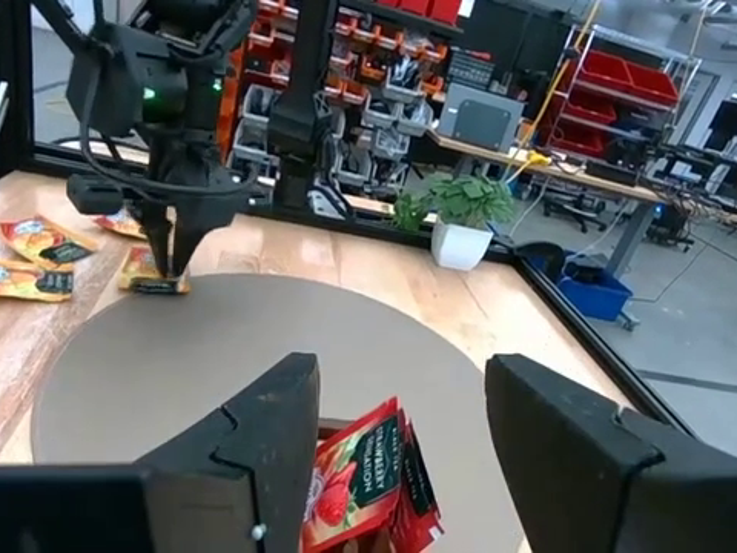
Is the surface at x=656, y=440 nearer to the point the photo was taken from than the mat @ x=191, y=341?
Yes.

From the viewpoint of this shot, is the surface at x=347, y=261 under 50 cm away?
No.

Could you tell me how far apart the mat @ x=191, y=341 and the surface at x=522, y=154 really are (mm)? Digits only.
2184

